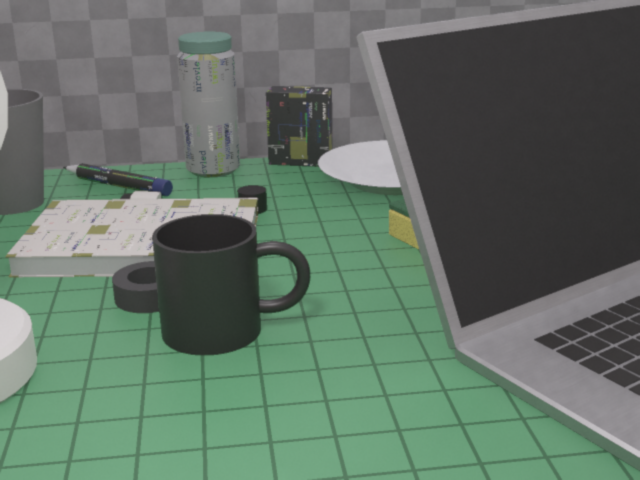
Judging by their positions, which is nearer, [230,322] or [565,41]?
[230,322]

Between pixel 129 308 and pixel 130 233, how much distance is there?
115mm

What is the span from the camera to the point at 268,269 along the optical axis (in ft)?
2.392

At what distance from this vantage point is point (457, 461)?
0.487m

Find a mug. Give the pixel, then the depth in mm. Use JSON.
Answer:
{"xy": [216, 282], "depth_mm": 580}

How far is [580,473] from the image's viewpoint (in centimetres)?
47.6

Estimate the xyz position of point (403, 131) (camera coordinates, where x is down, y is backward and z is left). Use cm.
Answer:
(-7.3, -59.0, -5.6)

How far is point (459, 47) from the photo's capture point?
628mm

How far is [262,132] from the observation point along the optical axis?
1.325 meters

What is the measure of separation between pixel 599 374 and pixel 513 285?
0.095 m

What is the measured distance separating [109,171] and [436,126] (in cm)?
44.2

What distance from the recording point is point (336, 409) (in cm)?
53.7

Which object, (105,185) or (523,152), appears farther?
(105,185)

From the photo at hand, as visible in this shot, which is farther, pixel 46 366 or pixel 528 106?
pixel 528 106

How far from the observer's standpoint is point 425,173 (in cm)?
59.4

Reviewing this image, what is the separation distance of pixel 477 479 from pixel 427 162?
221 millimetres

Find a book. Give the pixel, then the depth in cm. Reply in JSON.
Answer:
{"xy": [106, 233], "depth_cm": 75.8}

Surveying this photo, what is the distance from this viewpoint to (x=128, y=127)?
4.246ft

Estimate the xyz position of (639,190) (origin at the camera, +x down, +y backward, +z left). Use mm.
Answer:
(-40, -698, -255)
